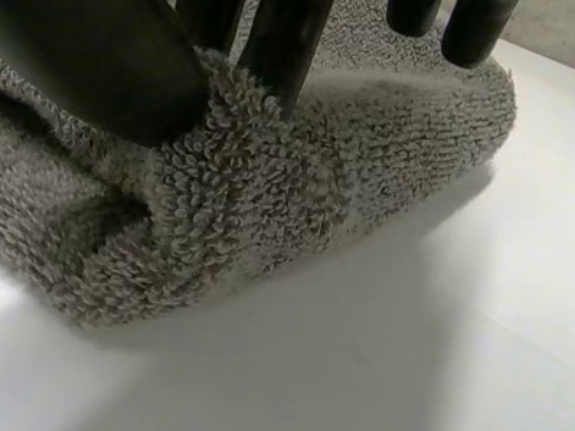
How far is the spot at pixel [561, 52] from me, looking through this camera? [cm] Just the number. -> 62.2
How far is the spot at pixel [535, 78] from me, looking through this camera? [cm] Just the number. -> 53.5
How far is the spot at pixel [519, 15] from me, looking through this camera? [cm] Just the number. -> 62.6
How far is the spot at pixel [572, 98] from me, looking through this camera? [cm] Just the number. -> 51.4
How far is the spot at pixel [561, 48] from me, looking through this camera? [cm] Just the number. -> 62.0
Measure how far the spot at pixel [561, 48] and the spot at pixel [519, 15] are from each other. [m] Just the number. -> 0.056
